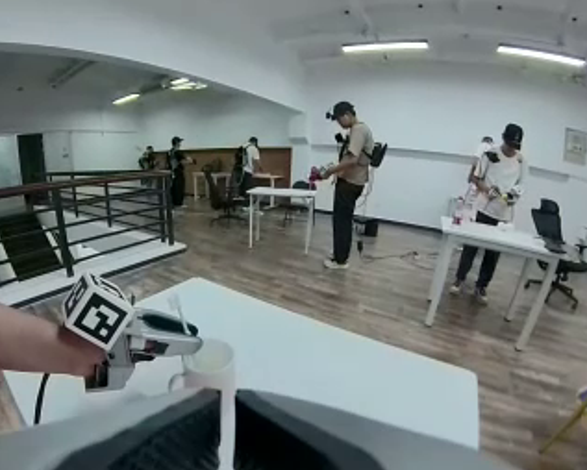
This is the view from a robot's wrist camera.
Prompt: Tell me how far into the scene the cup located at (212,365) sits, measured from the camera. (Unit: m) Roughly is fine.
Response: 0.4m

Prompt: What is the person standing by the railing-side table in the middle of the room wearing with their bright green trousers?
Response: The trousers are black, not green.

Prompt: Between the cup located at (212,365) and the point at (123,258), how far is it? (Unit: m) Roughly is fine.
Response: 2.9m

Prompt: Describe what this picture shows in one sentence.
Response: A hand-held gripper with a black-and-white marker cube reaches toward a white mug on a white table, while several people work at other tables in a large room with a wood-look floor.

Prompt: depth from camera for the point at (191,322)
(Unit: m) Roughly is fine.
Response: 0.7m

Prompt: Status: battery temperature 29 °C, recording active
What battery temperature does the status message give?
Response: The status message gives a battery temperature of 29 °C.

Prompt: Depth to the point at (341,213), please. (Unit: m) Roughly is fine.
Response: 3.0m

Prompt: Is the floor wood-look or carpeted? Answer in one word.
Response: Wood-look

